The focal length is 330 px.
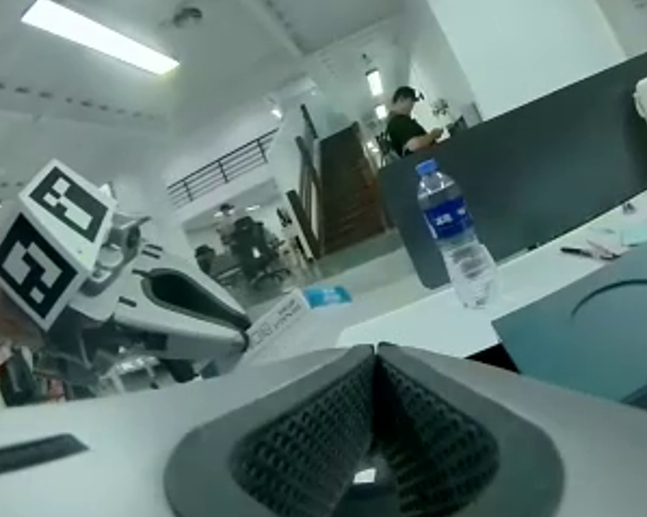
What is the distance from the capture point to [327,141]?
3842 mm

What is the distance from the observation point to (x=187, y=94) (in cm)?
339.0

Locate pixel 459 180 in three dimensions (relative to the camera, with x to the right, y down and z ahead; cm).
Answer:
(22.7, -12.5, 50.3)

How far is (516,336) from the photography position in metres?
0.24

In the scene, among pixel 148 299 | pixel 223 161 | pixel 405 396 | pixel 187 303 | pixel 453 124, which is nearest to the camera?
pixel 405 396

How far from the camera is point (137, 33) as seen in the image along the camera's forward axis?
2.02 metres

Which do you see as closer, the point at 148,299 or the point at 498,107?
the point at 148,299

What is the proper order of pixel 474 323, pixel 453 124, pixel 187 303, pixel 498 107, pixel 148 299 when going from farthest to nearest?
pixel 453 124 → pixel 498 107 → pixel 474 323 → pixel 187 303 → pixel 148 299

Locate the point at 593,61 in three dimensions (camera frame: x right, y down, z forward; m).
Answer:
(2.194, -1.511, 1.765)

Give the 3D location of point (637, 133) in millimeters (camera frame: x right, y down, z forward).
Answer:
(582, -203, 408)

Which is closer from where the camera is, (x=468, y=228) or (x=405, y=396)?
(x=405, y=396)

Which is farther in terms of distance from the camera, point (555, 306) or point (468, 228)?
point (468, 228)

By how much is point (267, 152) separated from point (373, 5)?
2057mm

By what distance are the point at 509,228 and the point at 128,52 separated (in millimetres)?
2436

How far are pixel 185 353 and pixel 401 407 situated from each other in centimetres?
19.5

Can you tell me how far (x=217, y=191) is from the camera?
3.85 metres

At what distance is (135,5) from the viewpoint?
5.773 feet

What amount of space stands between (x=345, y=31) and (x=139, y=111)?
2576 millimetres

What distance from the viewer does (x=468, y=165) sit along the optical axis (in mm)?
493

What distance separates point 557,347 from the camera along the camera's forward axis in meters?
0.20

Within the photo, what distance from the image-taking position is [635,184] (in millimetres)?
440

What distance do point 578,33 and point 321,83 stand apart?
2.72 m

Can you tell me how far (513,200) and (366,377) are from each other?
20.27 inches
